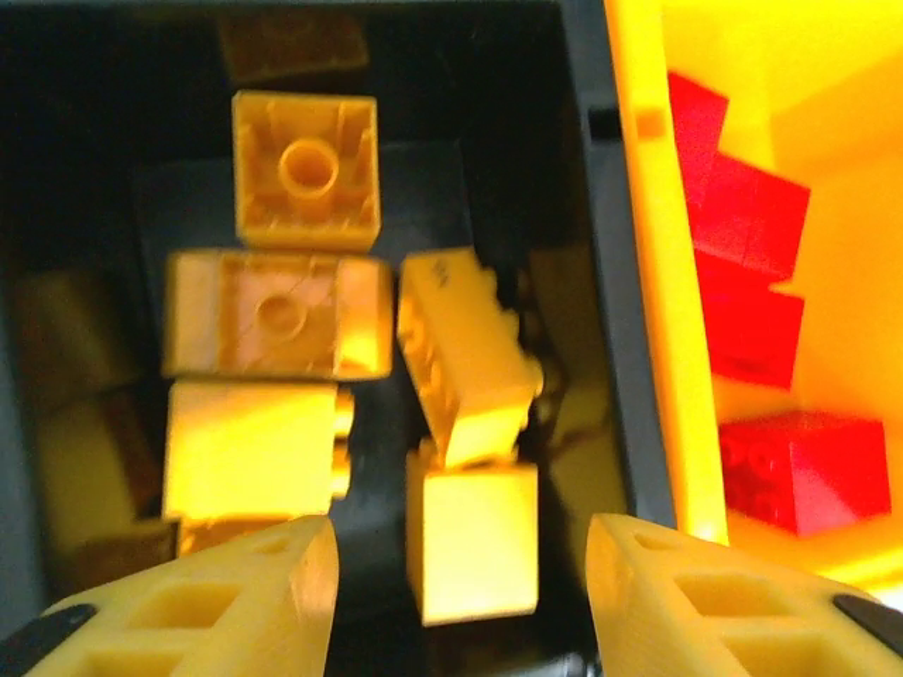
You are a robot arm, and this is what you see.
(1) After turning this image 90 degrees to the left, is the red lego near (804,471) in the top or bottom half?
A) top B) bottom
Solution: A
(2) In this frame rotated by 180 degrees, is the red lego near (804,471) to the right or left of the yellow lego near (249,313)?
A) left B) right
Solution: A
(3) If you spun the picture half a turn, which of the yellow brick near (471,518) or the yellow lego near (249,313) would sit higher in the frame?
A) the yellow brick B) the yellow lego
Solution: A
